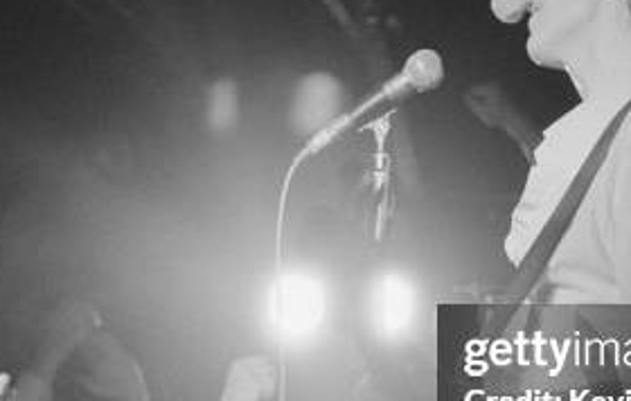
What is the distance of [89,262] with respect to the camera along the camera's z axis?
4054 millimetres

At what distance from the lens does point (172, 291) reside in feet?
14.7

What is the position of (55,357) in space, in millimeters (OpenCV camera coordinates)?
(-763, 459, 3813)

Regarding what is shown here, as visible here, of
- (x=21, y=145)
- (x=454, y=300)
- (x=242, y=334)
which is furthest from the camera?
(x=242, y=334)

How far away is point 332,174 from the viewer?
4589mm

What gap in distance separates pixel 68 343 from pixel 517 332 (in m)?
1.97

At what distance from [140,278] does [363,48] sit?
3.91 feet

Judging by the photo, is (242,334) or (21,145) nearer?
(21,145)

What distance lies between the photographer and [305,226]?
430 centimetres

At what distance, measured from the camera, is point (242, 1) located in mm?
4655

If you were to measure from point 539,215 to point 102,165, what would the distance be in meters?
2.13

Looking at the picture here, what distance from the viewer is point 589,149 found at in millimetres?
2237

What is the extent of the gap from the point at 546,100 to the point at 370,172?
182cm

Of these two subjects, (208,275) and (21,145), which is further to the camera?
(208,275)

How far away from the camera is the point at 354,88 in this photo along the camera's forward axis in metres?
4.83

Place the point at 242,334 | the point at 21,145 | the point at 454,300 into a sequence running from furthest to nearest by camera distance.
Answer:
the point at 242,334 → the point at 21,145 → the point at 454,300

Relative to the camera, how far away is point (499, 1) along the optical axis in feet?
9.14

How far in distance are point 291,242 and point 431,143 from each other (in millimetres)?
778

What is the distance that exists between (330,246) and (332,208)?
21 cm

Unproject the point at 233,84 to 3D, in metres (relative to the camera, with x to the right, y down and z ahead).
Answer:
(-0.30, -0.42, 4.70)

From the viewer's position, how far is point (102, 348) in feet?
13.4

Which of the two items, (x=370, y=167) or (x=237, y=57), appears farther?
(x=237, y=57)

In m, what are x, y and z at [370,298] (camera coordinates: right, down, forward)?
(0.10, 0.18, 2.33)
